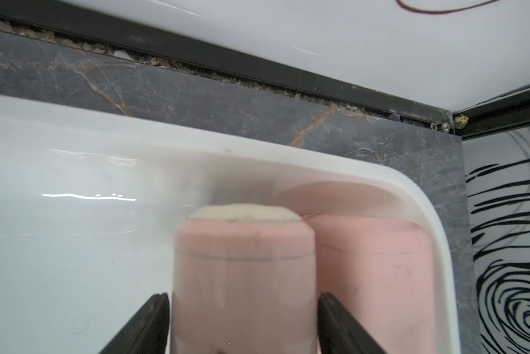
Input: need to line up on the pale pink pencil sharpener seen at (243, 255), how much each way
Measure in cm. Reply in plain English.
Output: Translate 0.0 centimetres left and 3.4 centimetres up.
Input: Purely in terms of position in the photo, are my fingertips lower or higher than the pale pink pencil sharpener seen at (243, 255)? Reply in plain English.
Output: In the photo, the fingertips appear lower than the pale pink pencil sharpener seen at (243, 255).
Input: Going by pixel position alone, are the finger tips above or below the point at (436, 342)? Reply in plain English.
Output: The finger tips appear above the point at (436, 342) in the image.
